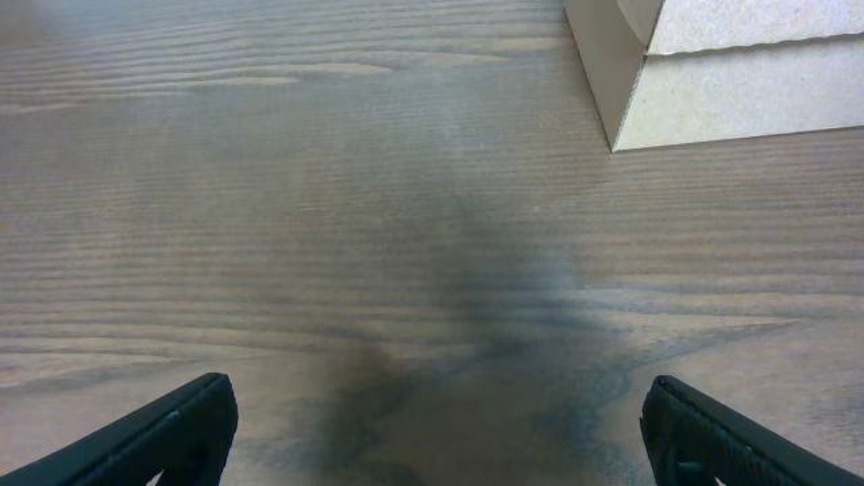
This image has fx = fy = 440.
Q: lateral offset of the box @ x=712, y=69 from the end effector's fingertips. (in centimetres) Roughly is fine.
Best guess: 12 cm to the right.
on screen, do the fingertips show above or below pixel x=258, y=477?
In the picture, the fingertips are above pixel x=258, y=477.
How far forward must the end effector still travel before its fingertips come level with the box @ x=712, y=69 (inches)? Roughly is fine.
5 in ahead.
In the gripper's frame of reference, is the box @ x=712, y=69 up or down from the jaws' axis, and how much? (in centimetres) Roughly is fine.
Shift 6 cm up.
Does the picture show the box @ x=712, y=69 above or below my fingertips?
In the picture, the box @ x=712, y=69 is above the fingertips.
